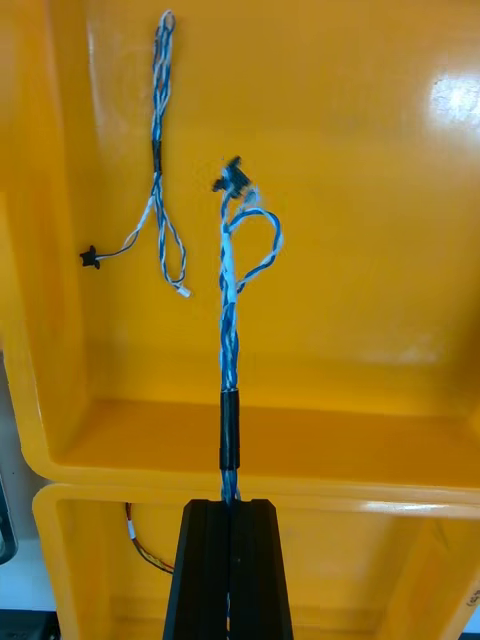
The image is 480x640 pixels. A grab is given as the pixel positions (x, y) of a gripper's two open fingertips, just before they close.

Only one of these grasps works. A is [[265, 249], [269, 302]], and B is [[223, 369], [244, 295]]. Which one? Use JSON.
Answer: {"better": "B", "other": "slips"}

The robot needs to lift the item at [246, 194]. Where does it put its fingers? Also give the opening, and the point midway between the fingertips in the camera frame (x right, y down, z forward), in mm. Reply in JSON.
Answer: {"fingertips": [[240, 307], [244, 357]], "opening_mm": 37, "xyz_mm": [7, 9, 258]}

